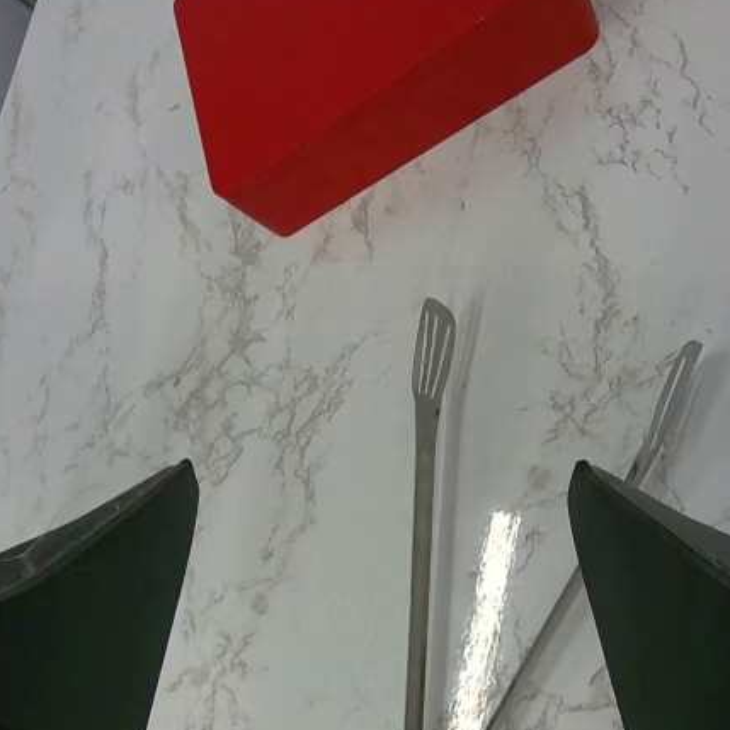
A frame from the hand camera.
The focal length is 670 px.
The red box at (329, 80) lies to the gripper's left.
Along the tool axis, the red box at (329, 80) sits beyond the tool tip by 314 mm.
